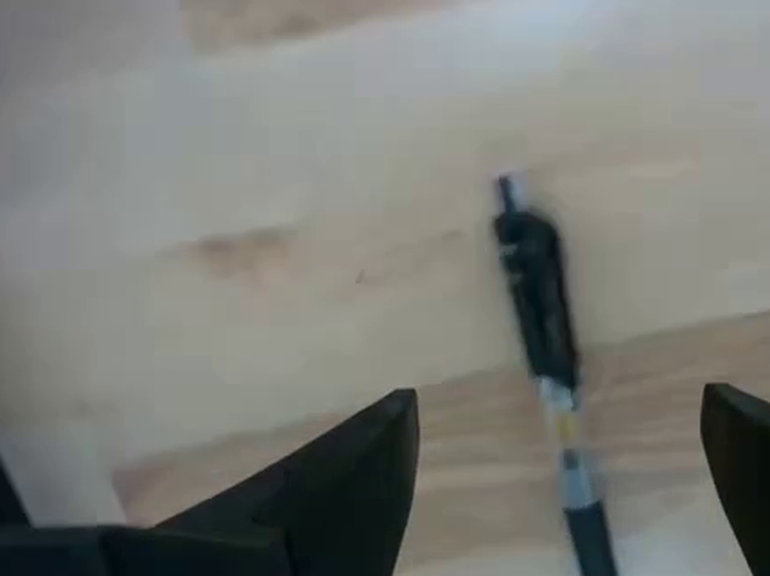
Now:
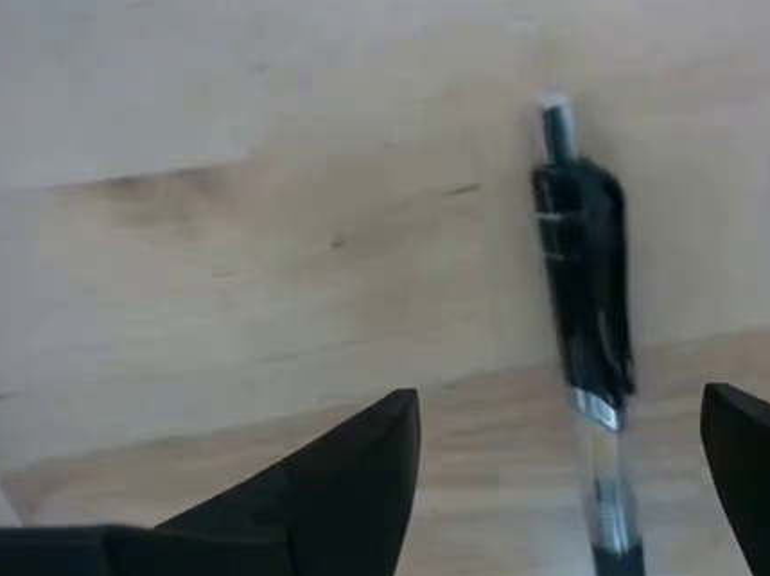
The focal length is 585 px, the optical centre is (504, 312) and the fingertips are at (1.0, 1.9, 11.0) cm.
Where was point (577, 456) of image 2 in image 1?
[546, 436]
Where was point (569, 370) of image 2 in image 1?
[532, 366]
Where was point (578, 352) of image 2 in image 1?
[537, 352]
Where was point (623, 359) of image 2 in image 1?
[572, 356]
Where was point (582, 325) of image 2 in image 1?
[537, 331]
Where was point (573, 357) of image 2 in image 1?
[534, 356]
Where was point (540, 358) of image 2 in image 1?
[513, 358]
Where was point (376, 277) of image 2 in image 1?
[390, 302]
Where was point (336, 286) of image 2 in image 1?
[362, 310]
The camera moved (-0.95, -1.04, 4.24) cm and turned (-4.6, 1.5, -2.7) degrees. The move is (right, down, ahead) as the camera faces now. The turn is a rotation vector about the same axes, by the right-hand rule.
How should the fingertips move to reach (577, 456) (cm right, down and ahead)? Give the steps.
In image 1: (546, 436)
Lens distortion: small
Corrected for the turn = (546, 436) rotated by (4.6, -1.5, 2.7) degrees = (525, 389)
Shift in y = 389 - 456 = -67 px
Pixels from centre = 389 - 312 = 77 px
Depth = (focal length × move down - pixels from centre × move ahead) / shift = (585 × (-1.04) - 77 × 4.24) / (-67) = (-608.4 - 326.48) / (-67) = -934.88 / (-67) = 14.0 cm
Right of the camera = (x - centre x) × depth / focal length = (577 - 504) × 14.0 / 585 = 1.7 cm
Down from the camera = (y - centre y) × depth / focal length = (456 - 312) × 14.0 / 585 = 3.4 cm
From the fingertips = (right, down, depth) - fingertips = (1.7, 3.4, 14.0) - (1.0, 1.9, 11.0) = (0.7, 1.5, 3.0) cm
Would the fingertips close on that exact spot? no
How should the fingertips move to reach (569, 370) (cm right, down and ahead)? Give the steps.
In image 1: (532, 366)
Lens distortion: small
Corrected for the turn = (532, 366) rotated by (4.6, -1.5, 2.7) degrees = (515, 320)
Shift in x = 515 - 569 = -54 px
Pixels from centre = 515 - 504 = 11 px
Depth = (focal length × move right - pixels from centre × move ahead) / shift = (585 × (-0.95) - 11 × 4.24) / (-54) = (-555.75 - 46.64) / (-54) = -602.39 / (-54) = 11.2 cm
Right of the camera = (x - centre x) × depth / focal length = (569 - 504) × 11.2 / 585 = 1.2 cm
Down from the camera = (y - centre y) × depth / focal length = (370 - 312) × 11.2 / 585 = 1.1 cm
From the fingertips = (right, down, depth) - fingertips = (1.2, 1.1, 11.2) - (1.0, 1.9, 11.0) = (0.2, -0.8, 0.2) cm
Would the fingertips close on that exact spot? maybe
